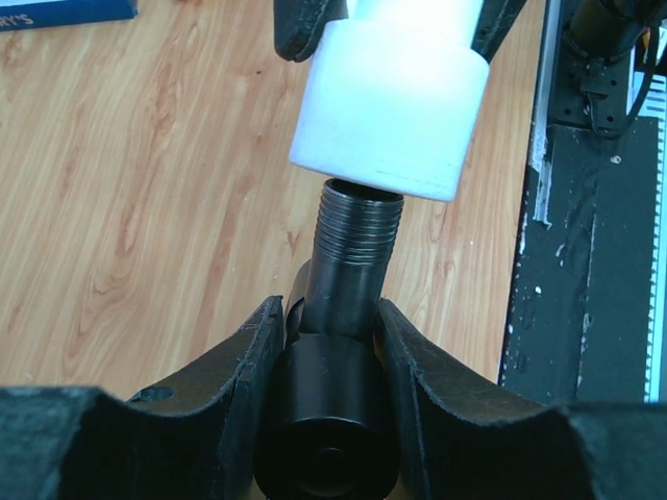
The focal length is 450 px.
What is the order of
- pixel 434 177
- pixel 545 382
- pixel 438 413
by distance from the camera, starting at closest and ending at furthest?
pixel 438 413 → pixel 434 177 → pixel 545 382

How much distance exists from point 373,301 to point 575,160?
1.302 ft

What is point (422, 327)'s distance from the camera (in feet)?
1.312

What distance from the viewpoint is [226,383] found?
0.079 m

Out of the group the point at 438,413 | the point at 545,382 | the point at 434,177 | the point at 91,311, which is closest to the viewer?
the point at 438,413

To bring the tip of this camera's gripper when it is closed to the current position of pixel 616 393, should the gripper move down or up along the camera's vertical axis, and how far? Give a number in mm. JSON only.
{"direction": "down", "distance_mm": 102}

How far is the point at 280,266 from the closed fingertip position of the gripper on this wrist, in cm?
27.3

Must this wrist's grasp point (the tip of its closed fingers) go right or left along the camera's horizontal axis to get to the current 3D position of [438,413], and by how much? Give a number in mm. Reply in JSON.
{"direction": "right", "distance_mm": 17}

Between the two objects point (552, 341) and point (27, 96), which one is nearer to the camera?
point (552, 341)

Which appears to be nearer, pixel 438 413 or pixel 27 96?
pixel 438 413

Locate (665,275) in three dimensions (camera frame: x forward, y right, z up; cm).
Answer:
(39.9, 29.7, -2.3)

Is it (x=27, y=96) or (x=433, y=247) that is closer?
(x=433, y=247)

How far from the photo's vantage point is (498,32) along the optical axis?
0.102 m

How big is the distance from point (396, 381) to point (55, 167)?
47.1 centimetres

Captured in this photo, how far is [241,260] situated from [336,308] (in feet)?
1.052

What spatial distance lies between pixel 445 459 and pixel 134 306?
1.330 feet

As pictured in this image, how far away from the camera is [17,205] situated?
17.41 inches

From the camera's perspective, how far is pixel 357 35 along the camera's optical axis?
0.084 meters

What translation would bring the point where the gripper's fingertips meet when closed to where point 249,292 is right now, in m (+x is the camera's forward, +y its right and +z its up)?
(0.264, -0.075, -0.020)

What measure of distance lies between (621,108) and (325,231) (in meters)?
0.450

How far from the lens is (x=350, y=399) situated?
0.090 metres

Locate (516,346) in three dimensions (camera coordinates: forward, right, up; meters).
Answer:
(0.391, 0.160, -0.084)

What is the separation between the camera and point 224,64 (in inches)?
18.58

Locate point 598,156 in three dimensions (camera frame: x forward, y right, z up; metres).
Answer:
(0.428, 0.253, 0.089)

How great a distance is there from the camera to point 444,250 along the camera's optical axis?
416 millimetres

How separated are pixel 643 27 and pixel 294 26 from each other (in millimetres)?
440

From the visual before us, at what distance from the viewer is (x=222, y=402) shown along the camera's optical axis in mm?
68
